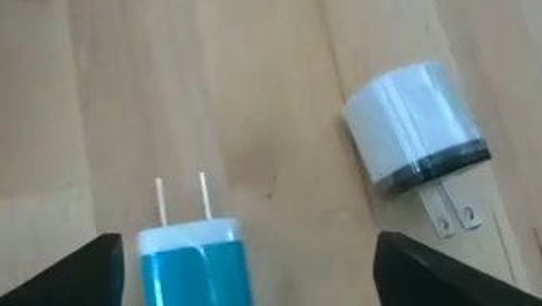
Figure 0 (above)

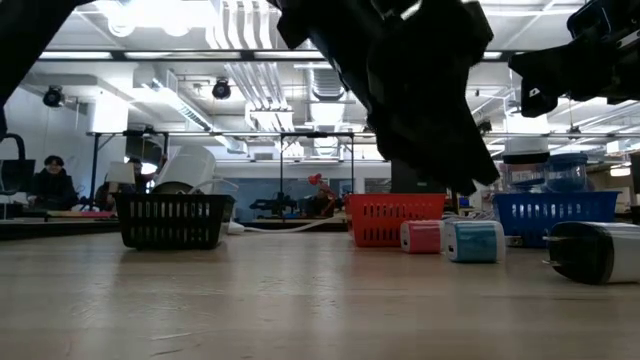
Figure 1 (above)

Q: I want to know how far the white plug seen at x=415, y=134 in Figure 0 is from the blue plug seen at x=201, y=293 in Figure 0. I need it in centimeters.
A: 7.7
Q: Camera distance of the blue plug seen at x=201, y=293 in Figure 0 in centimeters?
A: 12.9
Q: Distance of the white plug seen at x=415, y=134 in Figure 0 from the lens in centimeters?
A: 15.8
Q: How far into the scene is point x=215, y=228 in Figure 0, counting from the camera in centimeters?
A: 13.6
